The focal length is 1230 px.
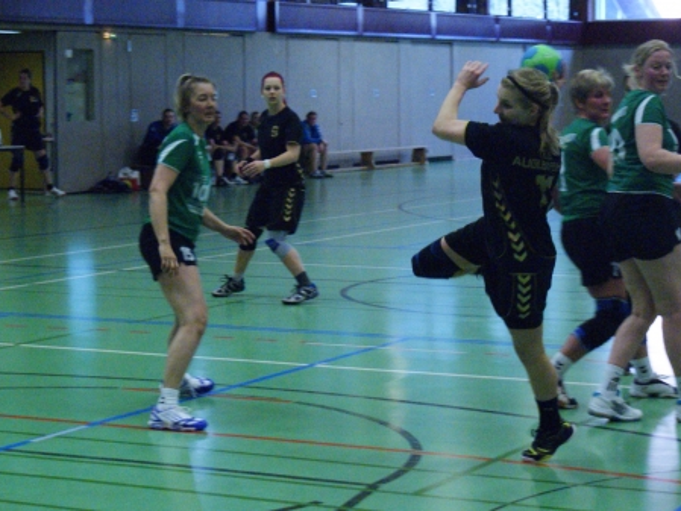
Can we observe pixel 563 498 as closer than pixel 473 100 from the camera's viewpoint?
Yes

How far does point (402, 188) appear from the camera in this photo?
24.9 metres

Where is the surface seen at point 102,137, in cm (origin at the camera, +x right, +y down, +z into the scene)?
(-482, -239, 2473)

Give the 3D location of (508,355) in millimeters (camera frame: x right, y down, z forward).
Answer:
(1133, 674, 8297)

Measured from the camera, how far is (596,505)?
16.3ft

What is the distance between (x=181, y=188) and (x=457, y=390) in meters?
2.01

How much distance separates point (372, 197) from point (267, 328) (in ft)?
43.4

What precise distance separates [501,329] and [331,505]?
4511 mm

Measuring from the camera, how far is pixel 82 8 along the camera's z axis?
2332cm

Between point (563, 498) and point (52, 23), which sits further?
point (52, 23)

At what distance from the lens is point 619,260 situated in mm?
6465

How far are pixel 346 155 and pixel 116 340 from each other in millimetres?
22574

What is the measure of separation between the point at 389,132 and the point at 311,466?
28.0 meters

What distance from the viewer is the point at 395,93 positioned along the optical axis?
109 feet

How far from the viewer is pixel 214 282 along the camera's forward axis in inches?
475

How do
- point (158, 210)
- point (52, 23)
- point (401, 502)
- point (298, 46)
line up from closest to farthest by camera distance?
point (401, 502)
point (158, 210)
point (52, 23)
point (298, 46)

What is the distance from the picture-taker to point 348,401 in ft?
22.7

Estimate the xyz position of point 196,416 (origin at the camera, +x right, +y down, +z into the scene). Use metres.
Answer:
(-0.78, 0.87, 6.62)

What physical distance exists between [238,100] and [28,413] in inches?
851

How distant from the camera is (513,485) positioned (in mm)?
5278

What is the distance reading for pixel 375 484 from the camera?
5306 millimetres

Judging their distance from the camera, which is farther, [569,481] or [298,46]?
[298,46]

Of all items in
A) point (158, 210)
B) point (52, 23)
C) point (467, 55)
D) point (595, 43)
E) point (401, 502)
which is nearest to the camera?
point (401, 502)
